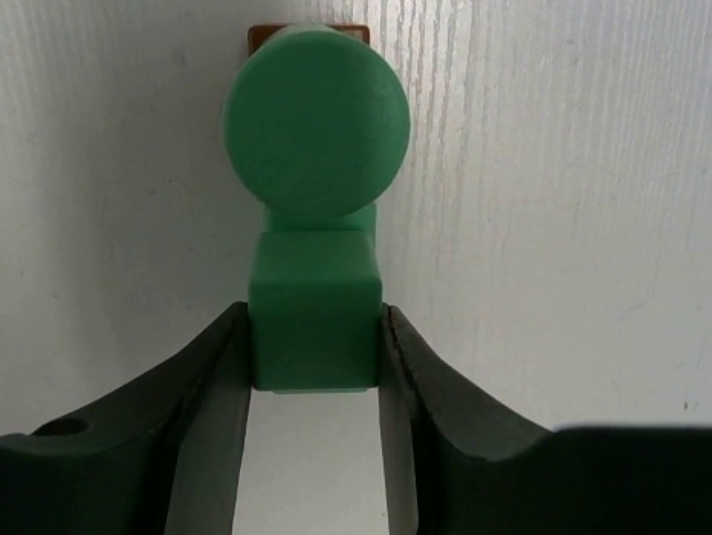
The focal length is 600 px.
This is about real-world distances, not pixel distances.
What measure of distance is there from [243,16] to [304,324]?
0.299 ft

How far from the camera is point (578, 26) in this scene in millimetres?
174

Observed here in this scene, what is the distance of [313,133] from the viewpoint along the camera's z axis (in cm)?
9.0

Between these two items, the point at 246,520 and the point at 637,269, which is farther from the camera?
the point at 246,520

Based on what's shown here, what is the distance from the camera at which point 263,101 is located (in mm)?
89

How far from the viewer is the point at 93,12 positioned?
16.1 centimetres

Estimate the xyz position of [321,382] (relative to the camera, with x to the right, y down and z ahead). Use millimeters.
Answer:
(-8, 27, 139)

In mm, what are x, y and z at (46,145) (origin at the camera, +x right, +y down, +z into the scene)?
(-92, -36, 174)

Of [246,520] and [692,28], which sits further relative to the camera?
[246,520]

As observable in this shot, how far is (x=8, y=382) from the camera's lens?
8.00 inches

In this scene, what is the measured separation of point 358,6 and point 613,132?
0.292 ft

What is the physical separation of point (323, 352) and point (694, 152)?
14.2 centimetres

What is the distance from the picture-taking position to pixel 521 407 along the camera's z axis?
22.8 centimetres

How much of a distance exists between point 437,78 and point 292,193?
10.0 centimetres

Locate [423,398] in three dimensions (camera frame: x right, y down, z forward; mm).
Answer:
(10, 19, 89)

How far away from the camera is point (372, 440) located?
0.227 meters

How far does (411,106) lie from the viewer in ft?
0.589

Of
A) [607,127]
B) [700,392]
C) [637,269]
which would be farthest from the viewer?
[700,392]

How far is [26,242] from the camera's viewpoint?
0.185 metres

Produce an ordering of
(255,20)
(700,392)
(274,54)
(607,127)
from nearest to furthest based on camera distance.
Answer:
(274,54), (255,20), (607,127), (700,392)

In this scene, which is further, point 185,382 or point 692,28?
point 692,28
